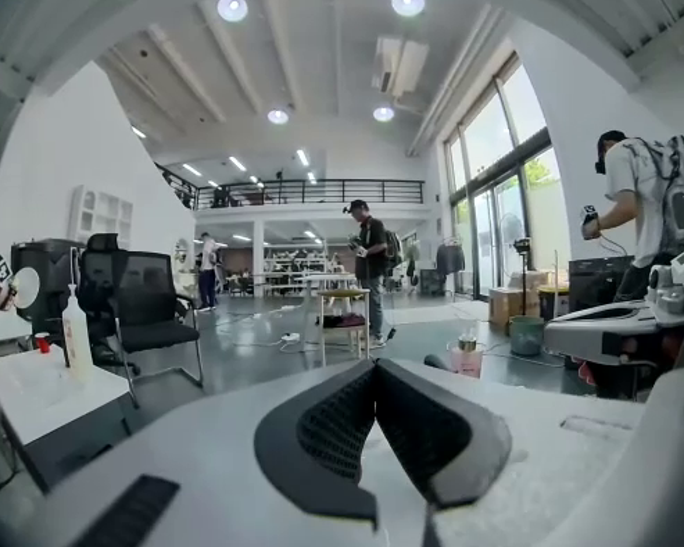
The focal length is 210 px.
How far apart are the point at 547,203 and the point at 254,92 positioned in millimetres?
7269

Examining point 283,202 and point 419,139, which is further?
point 283,202

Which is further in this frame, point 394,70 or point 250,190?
point 250,190

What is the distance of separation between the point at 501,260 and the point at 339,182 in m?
4.683

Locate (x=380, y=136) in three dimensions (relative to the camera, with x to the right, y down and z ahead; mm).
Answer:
(1079, -4160, 5541)

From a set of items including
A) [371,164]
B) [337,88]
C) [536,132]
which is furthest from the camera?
[371,164]

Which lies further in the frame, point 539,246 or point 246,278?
point 246,278

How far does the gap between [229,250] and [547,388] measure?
738.2cm

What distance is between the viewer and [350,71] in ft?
12.526

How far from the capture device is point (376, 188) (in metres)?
5.758

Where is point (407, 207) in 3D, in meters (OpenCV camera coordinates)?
(1.827, -1.875, 5.573)

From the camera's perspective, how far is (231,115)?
541.6 centimetres

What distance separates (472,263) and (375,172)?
376.9 centimetres

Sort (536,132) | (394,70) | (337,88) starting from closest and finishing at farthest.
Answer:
1. (536,132)
2. (394,70)
3. (337,88)

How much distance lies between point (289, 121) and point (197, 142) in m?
3.065

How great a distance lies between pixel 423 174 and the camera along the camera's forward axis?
5633 millimetres

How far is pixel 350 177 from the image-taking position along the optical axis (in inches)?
227.19

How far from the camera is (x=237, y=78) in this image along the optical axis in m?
3.987

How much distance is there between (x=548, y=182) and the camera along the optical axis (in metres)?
1.919

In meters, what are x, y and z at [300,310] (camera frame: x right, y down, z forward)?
(-0.806, 0.710, 4.086)

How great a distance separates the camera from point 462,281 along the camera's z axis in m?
4.491

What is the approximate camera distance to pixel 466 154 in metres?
3.835

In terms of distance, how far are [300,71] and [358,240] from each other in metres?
5.204
